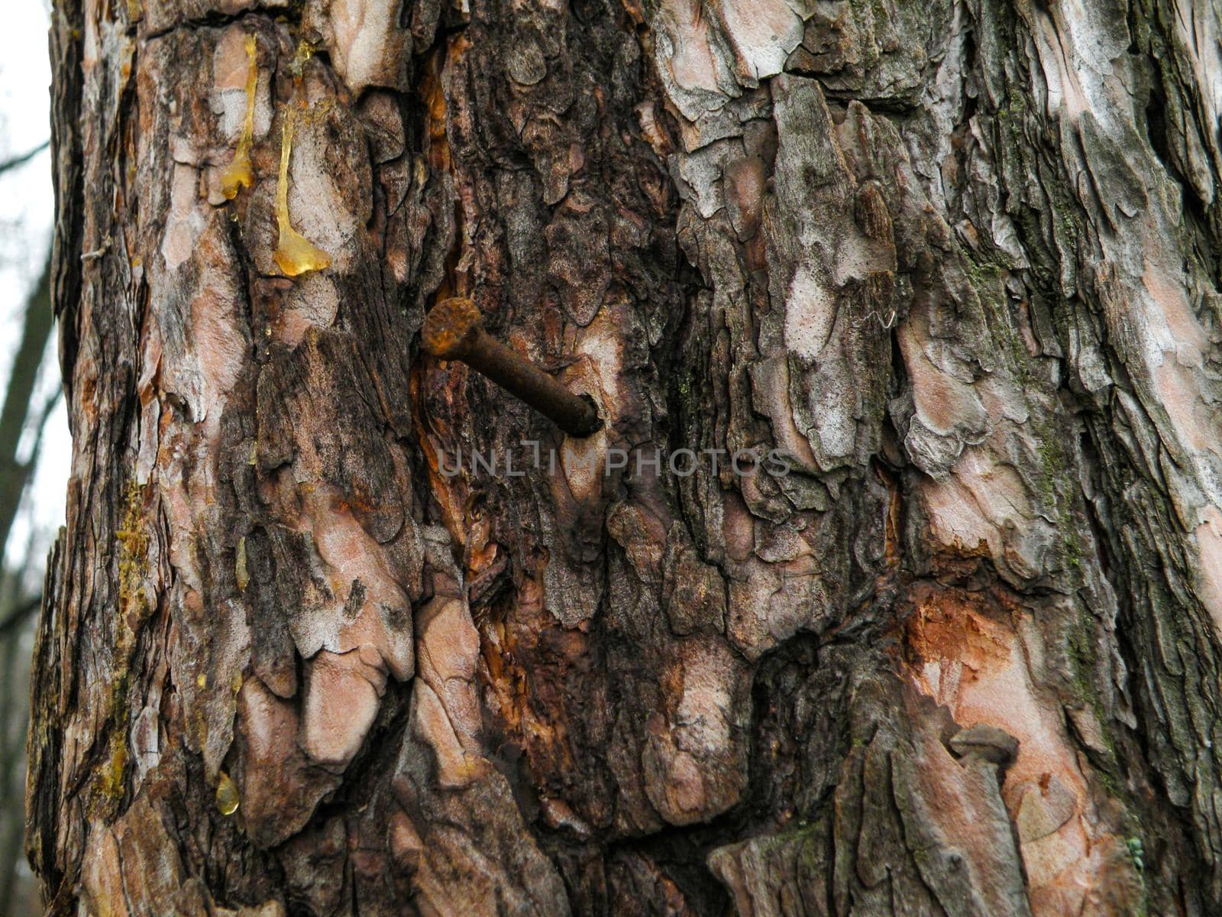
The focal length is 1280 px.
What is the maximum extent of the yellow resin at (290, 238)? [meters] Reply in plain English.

Measured along its longest side, the yellow resin at (290, 238) is about 0.035 m.

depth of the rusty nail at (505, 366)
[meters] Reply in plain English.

The rusty nail at (505, 366) lies at roughly 0.232 m from the camera.

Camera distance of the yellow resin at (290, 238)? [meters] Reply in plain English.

In camera coordinates, the yellow resin at (290, 238) has a depth of 0.266 m.

